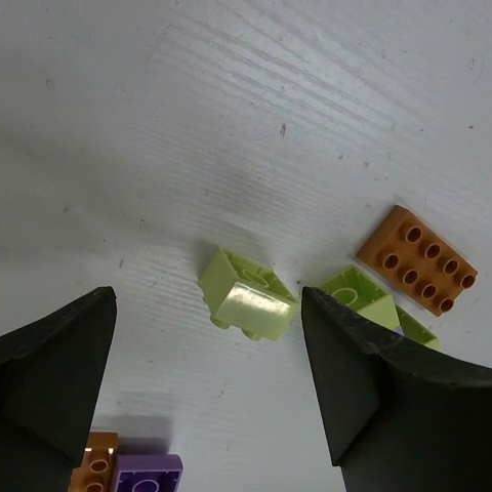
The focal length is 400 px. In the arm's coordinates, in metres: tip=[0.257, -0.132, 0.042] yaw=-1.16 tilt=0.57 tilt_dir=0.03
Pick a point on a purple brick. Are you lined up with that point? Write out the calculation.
Purple brick: pixel (139, 472)
Where the gripper would land: (190, 263)
Offset right in the image ~ -0.032 m
Offset up in the image ~ -0.098 m
Image right, in the arm's axes = (cos(yaw), sin(yaw)) = (cos(-1.16), sin(-1.16)) = (0.399, -0.917)
Image up, in the arm's axes = (-sin(yaw), cos(yaw)) = (0.917, 0.399)
Move = offset right * image right + offset up * image up = -0.032 * (0.399, -0.917) + (-0.098) * (0.917, 0.399) = (-0.103, -0.010) m
Goal = tip + move = (0.257, -0.132) + (-0.103, -0.010) = (0.154, -0.142) m
Distance to move = sqrt((-0.103)**2 + (-0.010)**2) = 0.103 m
Lined up (within 0.02 m)? 0.103 >= 0.02, so no
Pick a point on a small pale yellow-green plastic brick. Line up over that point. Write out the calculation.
Small pale yellow-green plastic brick: pixel (246, 297)
Where the gripper would land: (190, 263)
Offset right in the image ~ 0.016 m
Offset up in the image ~ -0.004 m
Image right, in the arm's axes = (cos(yaw), sin(yaw)) = (cos(-1.16), sin(-1.16)) = (0.399, -0.917)
Image up, in the arm's axes = (-sin(yaw), cos(yaw)) = (0.917, 0.399)
Move = offset right * image right + offset up * image up = 0.016 * (0.399, -0.917) + (-0.004) * (0.917, 0.399) = (0.003, -0.016) m
Goal = tip + move = (0.257, -0.132) + (0.003, -0.016) = (0.260, -0.148) m
Distance to move = sqrt(0.003**2 + (-0.016)**2) = 0.016 m
Lined up before the move (within 0.02 m)? 0.016 < 0.02, so yes
